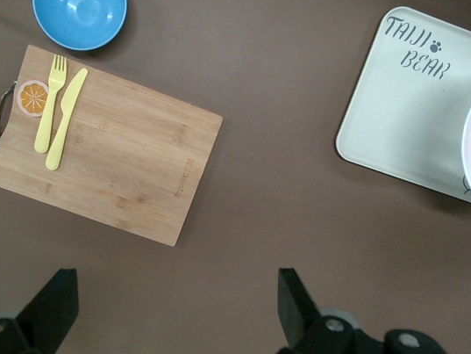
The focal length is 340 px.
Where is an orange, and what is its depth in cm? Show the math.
Position in the image: (32, 92)
Edges: (27, 114), (36, 80)
Apparent span = √((36 − 27)² + (114 − 80)²) = 35 px
Real span ≈ 5.6 cm
Depth = focal length × real span / apparent span = 340 × 5.6 / 35 = 54.4 cm
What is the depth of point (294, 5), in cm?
55.0
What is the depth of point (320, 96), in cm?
57.0
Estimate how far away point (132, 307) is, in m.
0.604
